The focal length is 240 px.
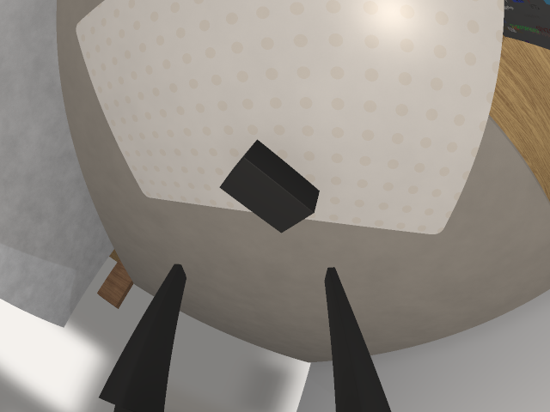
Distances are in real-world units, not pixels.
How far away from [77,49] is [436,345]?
2.711ft

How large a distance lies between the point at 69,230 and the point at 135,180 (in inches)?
20.62

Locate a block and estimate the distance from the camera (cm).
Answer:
(271, 188), 18.2 cm

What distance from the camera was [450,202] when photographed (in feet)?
0.551

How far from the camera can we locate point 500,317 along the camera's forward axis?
27.2 centimetres

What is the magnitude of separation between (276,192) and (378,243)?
0.129 metres

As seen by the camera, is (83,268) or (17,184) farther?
(83,268)

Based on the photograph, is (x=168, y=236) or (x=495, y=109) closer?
(x=168, y=236)

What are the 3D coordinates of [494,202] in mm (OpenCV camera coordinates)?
(201, -4, 148)

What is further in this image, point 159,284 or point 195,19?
point 159,284

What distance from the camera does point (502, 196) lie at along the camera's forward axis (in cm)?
14.2

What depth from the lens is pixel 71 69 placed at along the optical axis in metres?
0.178

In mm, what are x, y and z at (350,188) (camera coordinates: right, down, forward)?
(65, -15, 195)

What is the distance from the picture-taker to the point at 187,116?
0.625 feet

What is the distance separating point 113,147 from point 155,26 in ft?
0.590

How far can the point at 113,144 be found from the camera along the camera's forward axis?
0.249 meters

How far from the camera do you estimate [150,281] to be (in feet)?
2.137

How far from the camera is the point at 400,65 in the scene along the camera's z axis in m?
0.115
